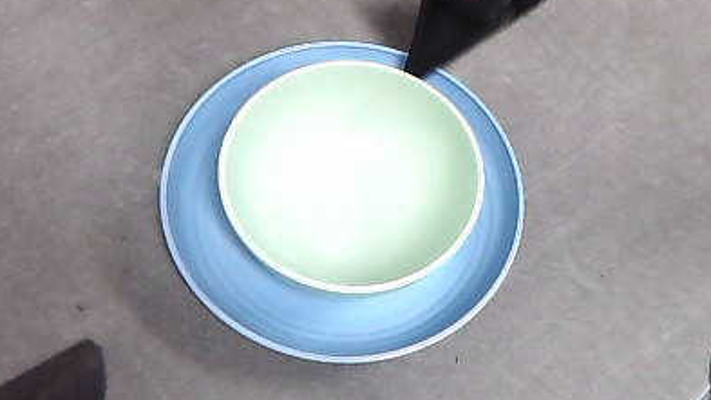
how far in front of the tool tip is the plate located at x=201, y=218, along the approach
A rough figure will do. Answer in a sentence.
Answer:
The gripper's remaining advance to be level with the plate located at x=201, y=218 is 31 cm.
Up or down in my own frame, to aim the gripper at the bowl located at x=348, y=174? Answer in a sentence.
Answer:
For pointing at the bowl located at x=348, y=174, the required vertical shift in gripper coordinates is down.
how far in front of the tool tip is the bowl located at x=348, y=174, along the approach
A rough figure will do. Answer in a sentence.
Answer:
The gripper's remaining advance to be level with the bowl located at x=348, y=174 is 34 cm.
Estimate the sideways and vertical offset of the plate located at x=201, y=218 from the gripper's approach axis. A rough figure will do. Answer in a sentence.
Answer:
The sideways and vertical offset from the gripper's axis to the plate located at x=201, y=218 is 12 cm left and 12 cm down.
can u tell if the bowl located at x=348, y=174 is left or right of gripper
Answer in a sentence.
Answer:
Relative to the end effector, the bowl located at x=348, y=174 falls on the left.
